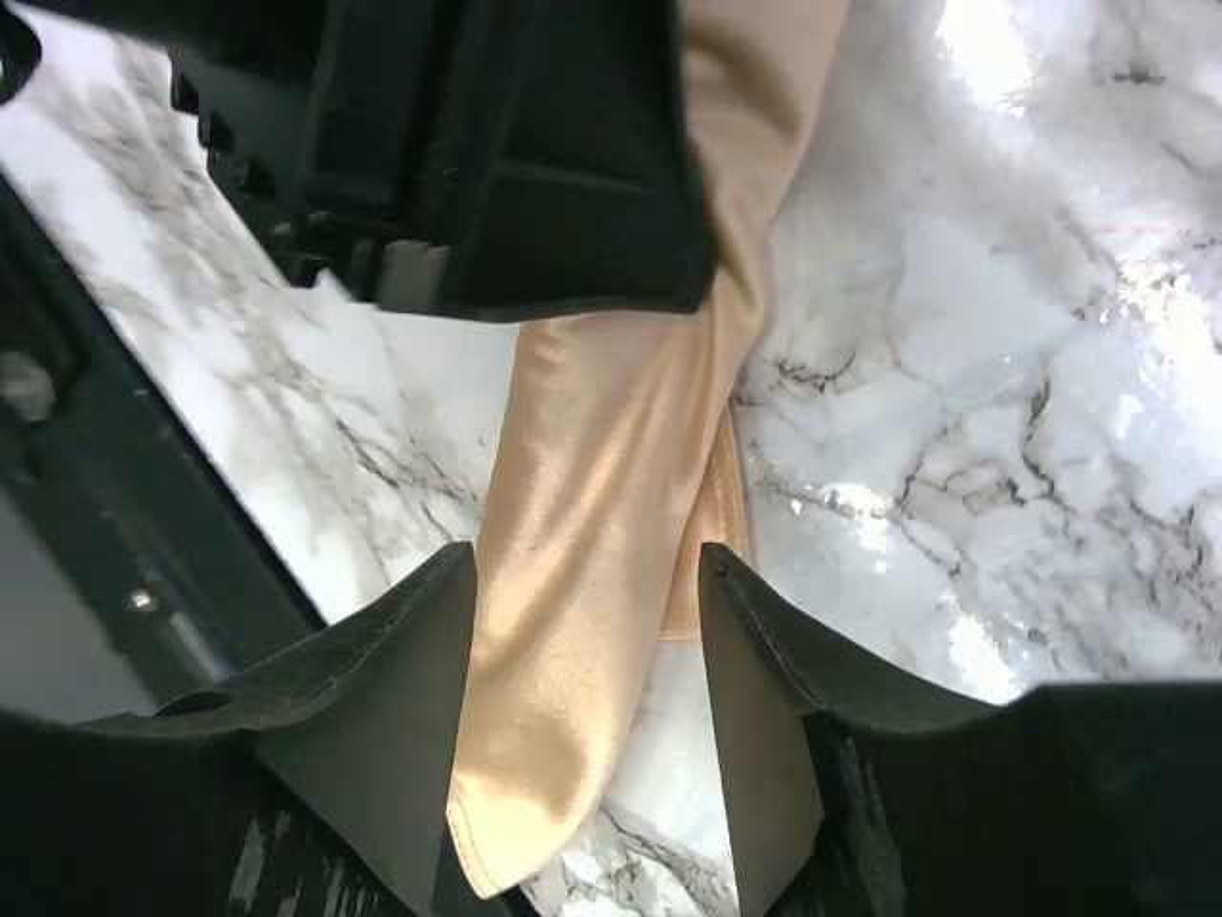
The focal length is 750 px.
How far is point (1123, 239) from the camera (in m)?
0.146
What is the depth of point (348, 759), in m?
0.079
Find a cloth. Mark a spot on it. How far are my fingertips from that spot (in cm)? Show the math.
Where the fingertips would meet: pixel (585, 561), depth ≈ 14.9 cm
Cloth: pixel (617, 472), depth ≈ 17.9 cm
Forward = object depth - fingertip depth = 17.9 - 14.9 = 3.0 cm
Right of the fingertips ≈ 0.6 cm
Down from the fingertips ≈ -1.7 cm
Total distance = √(forward² + right² + down²) = √(3.0² + 0.6² + (-1.7)²) = 3.5 cm
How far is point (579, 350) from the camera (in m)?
0.169
